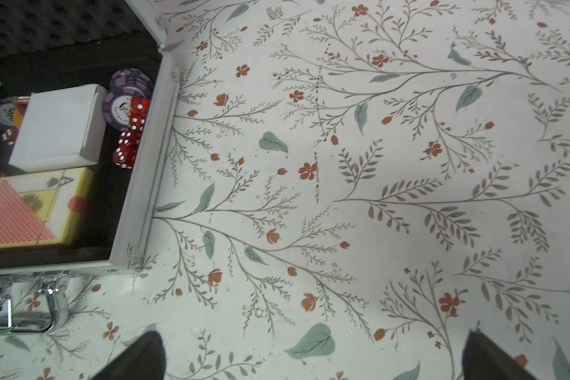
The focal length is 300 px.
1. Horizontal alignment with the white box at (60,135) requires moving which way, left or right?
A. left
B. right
A
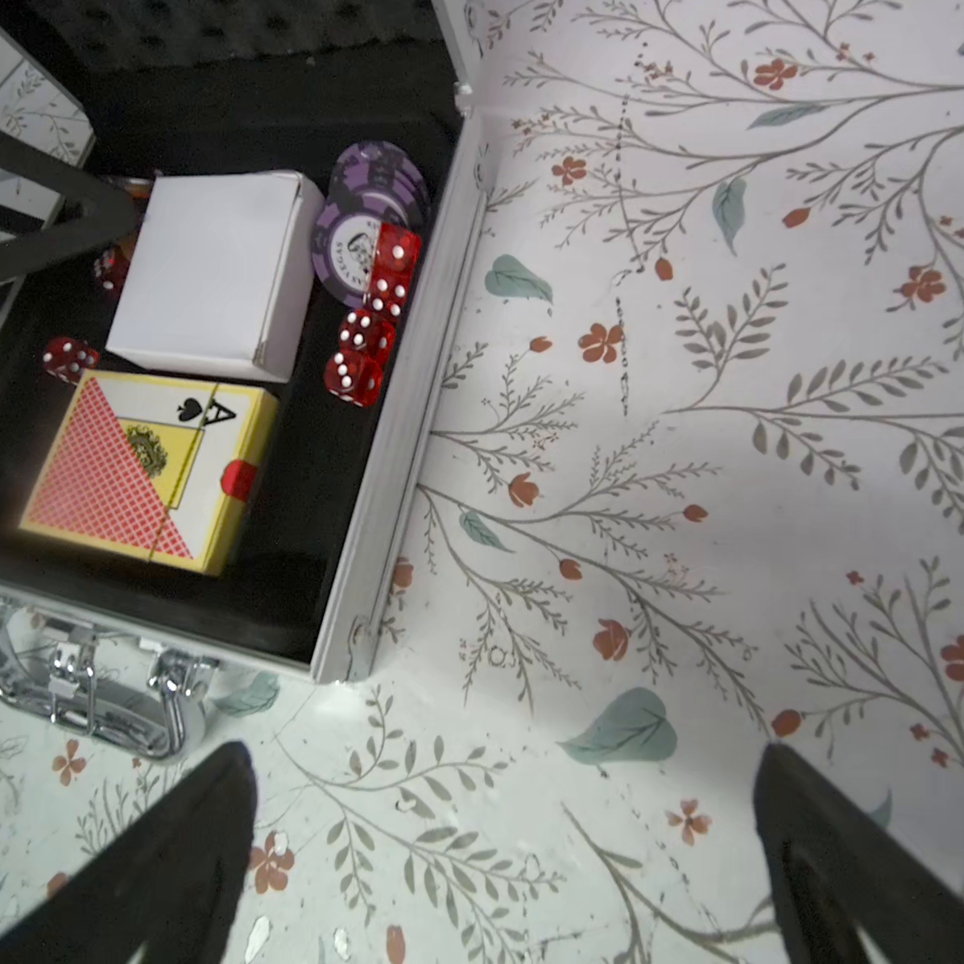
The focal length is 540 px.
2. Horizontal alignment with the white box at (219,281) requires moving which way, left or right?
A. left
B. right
A
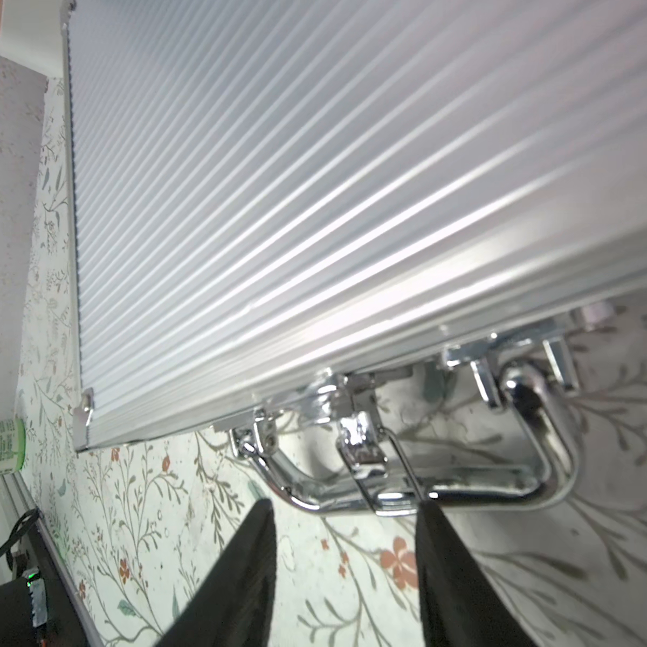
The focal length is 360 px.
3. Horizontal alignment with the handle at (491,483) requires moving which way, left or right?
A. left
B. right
B
